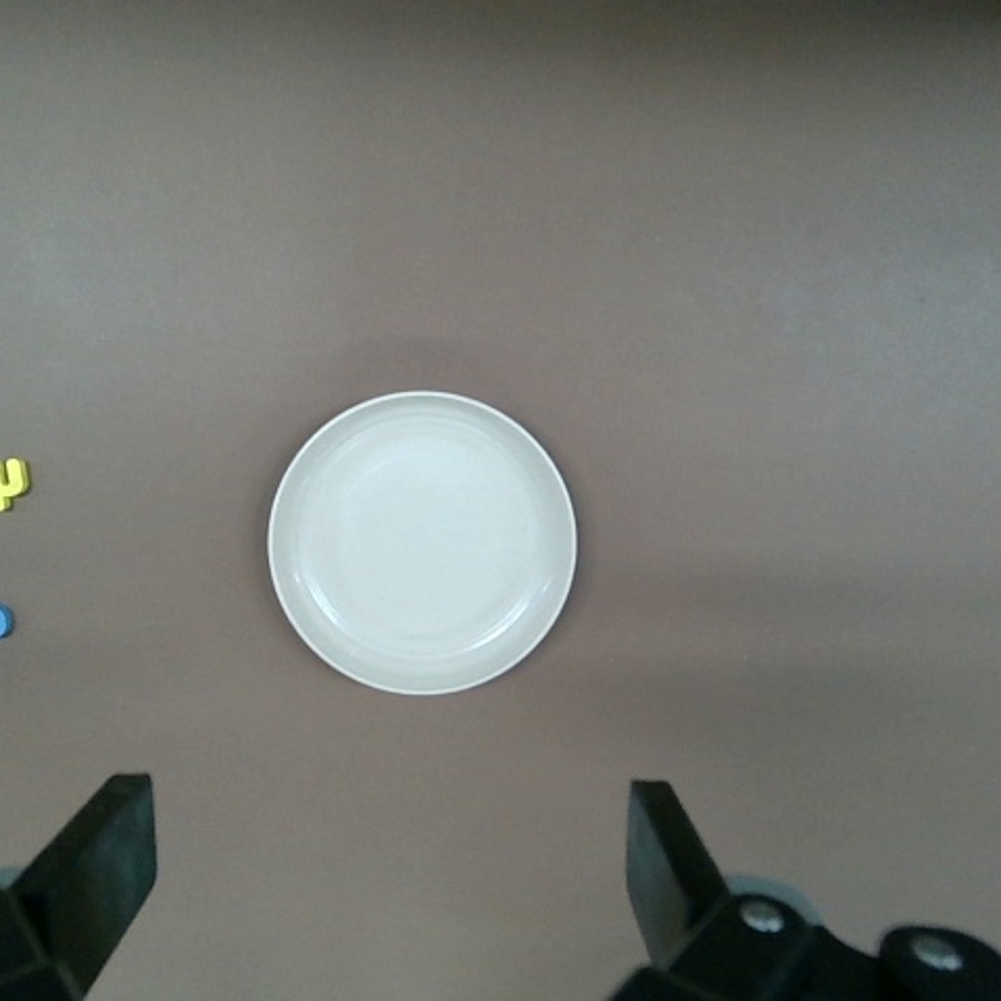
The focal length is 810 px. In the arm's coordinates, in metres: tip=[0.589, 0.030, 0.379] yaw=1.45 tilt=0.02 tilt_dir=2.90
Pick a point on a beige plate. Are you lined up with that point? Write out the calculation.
Beige plate: pixel (422, 543)
Spot straight below the gripper: (429, 536)
Gap right in the image: about -0.005 m
Gap up in the image: about -0.004 m
Image right, in the arm's axes = (cos(yaw), sin(yaw)) = (cos(1.45), sin(1.45)) = (0.121, 0.993)
Image up, in the arm's axes = (-sin(yaw), cos(yaw)) = (-0.993, 0.121)
Move = gap right * image right + gap up * image up = -0.005 * (0.121, 0.993) + (-0.004) * (-0.993, 0.121) = (0.003, -0.005) m
Goal = tip + move = (0.589, 0.030) + (0.003, -0.005) = (0.592, 0.025) m
Length of the move = sqrt(0.003^2 + (-0.005)^2) = 0.006 m
Lined up (within 0.02 m)? 0.006 < 0.02, so yes
